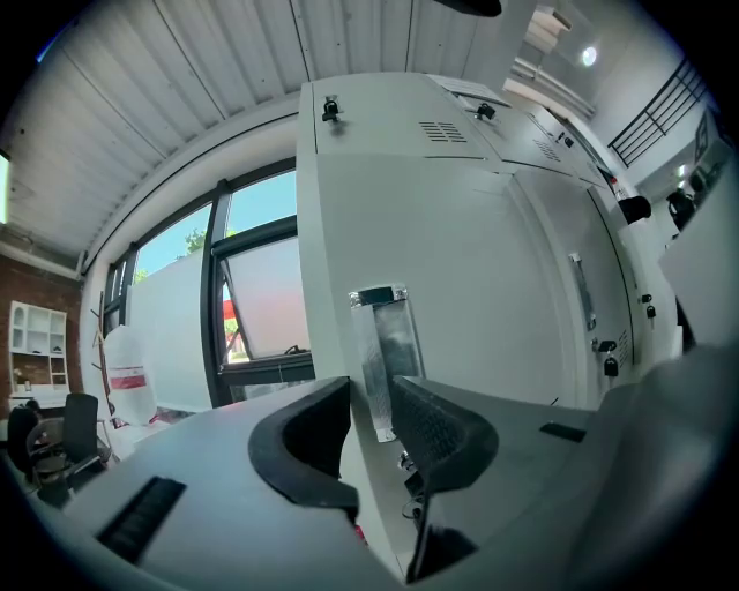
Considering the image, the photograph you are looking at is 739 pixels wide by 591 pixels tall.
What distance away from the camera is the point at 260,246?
1.058 meters

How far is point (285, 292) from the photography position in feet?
3.678

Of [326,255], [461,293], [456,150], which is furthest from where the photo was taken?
[456,150]

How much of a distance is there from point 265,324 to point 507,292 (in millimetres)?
1350

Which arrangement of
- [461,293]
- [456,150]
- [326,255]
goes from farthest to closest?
1. [456,150]
2. [326,255]
3. [461,293]

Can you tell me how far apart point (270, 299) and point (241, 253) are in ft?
1.339

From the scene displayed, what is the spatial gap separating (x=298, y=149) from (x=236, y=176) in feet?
5.358

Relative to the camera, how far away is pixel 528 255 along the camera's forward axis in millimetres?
174

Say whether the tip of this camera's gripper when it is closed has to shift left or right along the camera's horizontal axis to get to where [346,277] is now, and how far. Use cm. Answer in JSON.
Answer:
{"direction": "left", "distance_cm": 3.1}

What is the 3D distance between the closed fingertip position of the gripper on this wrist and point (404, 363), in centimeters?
3.6

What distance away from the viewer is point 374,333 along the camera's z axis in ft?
0.463

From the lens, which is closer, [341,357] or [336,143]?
[341,357]

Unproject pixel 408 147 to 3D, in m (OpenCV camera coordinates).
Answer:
(0.056, -0.216, 0.210)

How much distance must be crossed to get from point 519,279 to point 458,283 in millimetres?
93

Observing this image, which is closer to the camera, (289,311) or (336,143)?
(336,143)

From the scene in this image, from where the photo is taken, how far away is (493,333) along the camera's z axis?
14.5 cm

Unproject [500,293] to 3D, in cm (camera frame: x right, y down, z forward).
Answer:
(13.5, 0.1, 15.7)

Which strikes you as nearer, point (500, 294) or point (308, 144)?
point (500, 294)

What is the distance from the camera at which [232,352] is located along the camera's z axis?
3.443 ft

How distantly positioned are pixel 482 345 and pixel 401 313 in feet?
0.276

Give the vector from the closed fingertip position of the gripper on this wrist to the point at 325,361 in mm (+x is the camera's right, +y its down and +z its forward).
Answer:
(-51, 11, 45)

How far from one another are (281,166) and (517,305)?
1745 mm

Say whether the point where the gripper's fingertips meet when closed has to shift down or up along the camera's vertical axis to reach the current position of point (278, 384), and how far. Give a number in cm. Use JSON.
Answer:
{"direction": "down", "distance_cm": 46.6}

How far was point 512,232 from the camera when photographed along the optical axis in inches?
7.08

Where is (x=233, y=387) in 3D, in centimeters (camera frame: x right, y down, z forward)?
(-98.2, 67.8, 97.7)

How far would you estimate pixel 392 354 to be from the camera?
139mm

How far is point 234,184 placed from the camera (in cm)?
118.1
